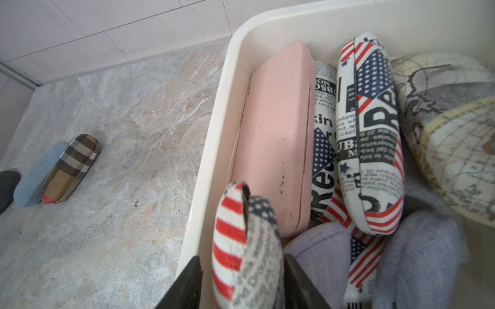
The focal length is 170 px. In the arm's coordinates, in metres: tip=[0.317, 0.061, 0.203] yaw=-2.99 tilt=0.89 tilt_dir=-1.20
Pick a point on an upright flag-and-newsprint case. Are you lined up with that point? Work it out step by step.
Upright flag-and-newsprint case: pixel (246, 246)
Where the gripper would land if lowered vertically: (240, 262)
Error right in the image: about 0.010 m
Error up in the image: about 0.009 m
Image right, in the arm's axes = (cos(yaw), sin(yaw)) = (cos(-2.99), sin(-2.99)) = (-0.989, -0.151)
Image up, in the arm's axes = (-sin(yaw), cos(yaw)) = (0.151, -0.989)
Move = error right * image right + error up * image up = 0.010 * (-0.989, -0.151) + 0.009 * (0.151, -0.989) = (-0.009, -0.010) m
Goal = tip + move = (0.317, 0.061) + (-0.009, -0.010) = (0.308, 0.051) m
Length of the move = sqrt((-0.009)^2 + (-0.010)^2) = 0.013 m
Lined up (within 0.02 m)? 0.013 < 0.02, so yes
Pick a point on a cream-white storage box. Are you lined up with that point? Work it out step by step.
Cream-white storage box: pixel (214, 128)
Where the gripper would land if lowered vertically: (240, 262)
Error right in the image: about -0.028 m
Error up in the image: about 0.094 m
Image right, in the arm's axes = (cos(yaw), sin(yaw)) = (cos(-2.99), sin(-2.99)) = (-0.989, -0.151)
Image up, in the arm's axes = (-sin(yaw), cos(yaw)) = (0.151, -0.989)
Move = error right * image right + error up * image up = -0.028 * (-0.989, -0.151) + 0.094 * (0.151, -0.989) = (0.042, -0.089) m
Goal = tip + move = (0.317, 0.061) + (0.042, -0.089) = (0.359, -0.028) m
Length of the move = sqrt(0.042^2 + (-0.089)^2) = 0.098 m
Lined up (within 0.02 m)? 0.098 >= 0.02, so no
